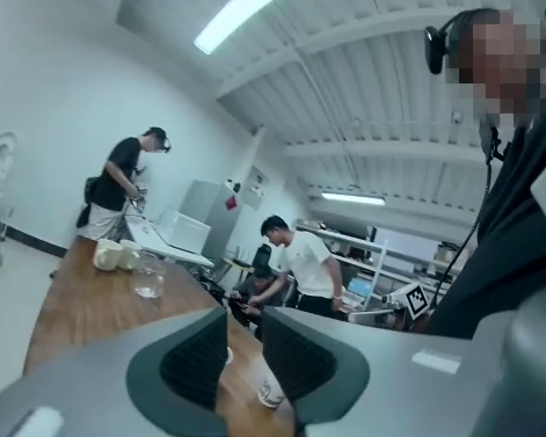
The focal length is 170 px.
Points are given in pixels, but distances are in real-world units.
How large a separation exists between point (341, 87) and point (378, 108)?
0.489 meters

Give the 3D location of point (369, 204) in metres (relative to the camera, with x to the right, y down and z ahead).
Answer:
(2.168, -0.308, 3.782)

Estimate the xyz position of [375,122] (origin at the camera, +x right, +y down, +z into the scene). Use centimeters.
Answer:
(129.7, -117.5, 191.5)

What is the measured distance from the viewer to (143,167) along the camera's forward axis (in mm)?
1586

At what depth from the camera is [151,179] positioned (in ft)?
5.550

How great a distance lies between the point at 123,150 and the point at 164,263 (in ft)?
3.349

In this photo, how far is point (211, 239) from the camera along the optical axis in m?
1.856

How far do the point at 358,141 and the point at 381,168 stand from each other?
2.505ft

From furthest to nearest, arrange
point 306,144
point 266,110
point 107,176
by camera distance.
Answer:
point 306,144, point 266,110, point 107,176

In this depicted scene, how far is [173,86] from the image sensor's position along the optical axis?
163.9cm

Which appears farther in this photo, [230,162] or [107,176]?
[230,162]

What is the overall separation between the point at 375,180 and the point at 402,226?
117.0cm

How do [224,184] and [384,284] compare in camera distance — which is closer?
[224,184]

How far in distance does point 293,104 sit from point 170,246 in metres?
2.294

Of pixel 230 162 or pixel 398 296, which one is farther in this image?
pixel 230 162

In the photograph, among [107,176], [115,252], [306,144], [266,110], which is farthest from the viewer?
[306,144]

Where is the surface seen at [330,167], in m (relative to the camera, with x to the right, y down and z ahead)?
(1.127, -0.973, 3.286)

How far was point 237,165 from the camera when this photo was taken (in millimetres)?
2627

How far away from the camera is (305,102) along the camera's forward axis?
2.062 m

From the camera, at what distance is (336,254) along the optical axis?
357.4cm

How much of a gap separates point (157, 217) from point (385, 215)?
13.697 feet

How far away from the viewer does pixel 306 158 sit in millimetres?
3272

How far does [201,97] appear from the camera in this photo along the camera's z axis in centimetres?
196.5
